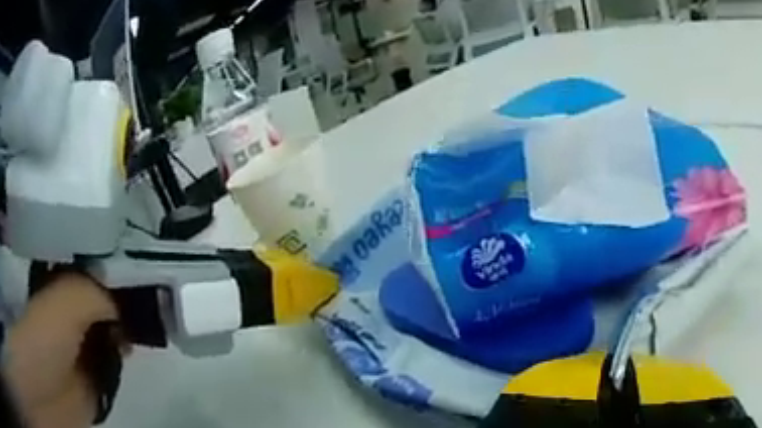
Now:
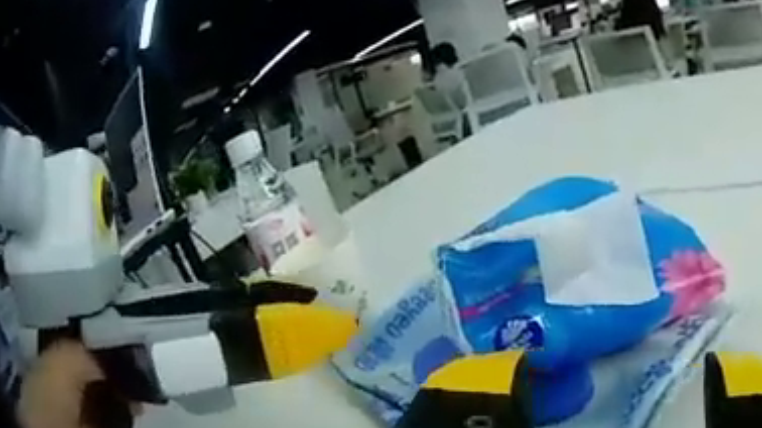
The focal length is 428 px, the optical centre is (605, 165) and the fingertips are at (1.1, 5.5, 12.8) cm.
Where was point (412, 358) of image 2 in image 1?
[379, 284]
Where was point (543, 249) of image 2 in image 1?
[531, 154]
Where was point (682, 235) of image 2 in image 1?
[701, 150]
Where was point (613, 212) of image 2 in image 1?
[619, 120]
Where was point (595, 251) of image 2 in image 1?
[595, 161]
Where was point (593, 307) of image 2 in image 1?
[588, 227]
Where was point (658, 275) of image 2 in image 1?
[670, 195]
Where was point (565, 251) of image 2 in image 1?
[557, 158]
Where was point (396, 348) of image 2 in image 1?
[361, 270]
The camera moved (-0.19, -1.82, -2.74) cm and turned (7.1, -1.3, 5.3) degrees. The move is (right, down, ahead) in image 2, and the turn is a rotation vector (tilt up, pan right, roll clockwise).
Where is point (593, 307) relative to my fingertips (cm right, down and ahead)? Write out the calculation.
Same point in image 1: (588, 227)
Lens distortion: too large to triangulate
Estimated depth ~ 18.6 cm
Right of the camera ~ -0.5 cm
Down from the camera ~ 6.4 cm
From the fingertips = (right, down, depth) - fingertips = (-0.5, 6.4, 18.6) - (1.1, 5.5, 12.8) = (-1.6, 0.9, 5.8) cm
Would the fingertips close on that exact spot? no
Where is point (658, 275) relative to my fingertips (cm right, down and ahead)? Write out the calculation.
Same point in image 1: (670, 195)
Lens distortion: too large to triangulate
Estimated depth ~ 20.2 cm
Right of the camera = (x - centre x) * depth / focal length = (658 - 605) * 20.2 / 428 = 2.5 cm
Down from the camera = (y - centre y) * depth / focal length = (275 - 165) * 20.2 / 428 = 5.2 cm
From the fingertips = (right, down, depth) - fingertips = (2.5, 5.2, 20.2) - (1.1, 5.5, 12.8) = (1.4, -0.3, 7.4) cm
Would the fingertips close on that exact spot? no
